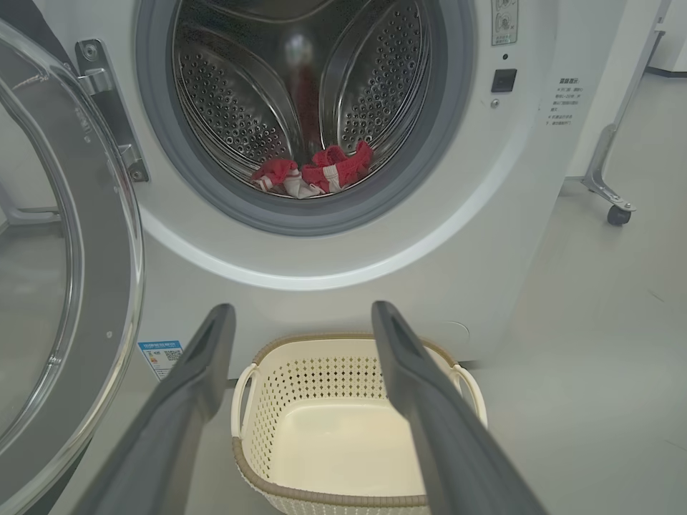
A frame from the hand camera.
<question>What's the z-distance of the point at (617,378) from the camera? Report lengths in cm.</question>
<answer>It's roughly 62.7 cm from the lens.</answer>
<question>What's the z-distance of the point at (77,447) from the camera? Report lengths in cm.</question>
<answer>It's roughly 19.5 cm from the lens.</answer>
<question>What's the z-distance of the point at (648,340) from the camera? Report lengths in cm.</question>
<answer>It's roughly 69.8 cm from the lens.</answer>
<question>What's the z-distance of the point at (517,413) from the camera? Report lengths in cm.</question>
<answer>It's roughly 56.6 cm from the lens.</answer>
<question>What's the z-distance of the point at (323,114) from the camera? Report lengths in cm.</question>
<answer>It's roughly 66.4 cm from the lens.</answer>
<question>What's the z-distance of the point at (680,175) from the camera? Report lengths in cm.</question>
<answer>It's roughly 129.4 cm from the lens.</answer>
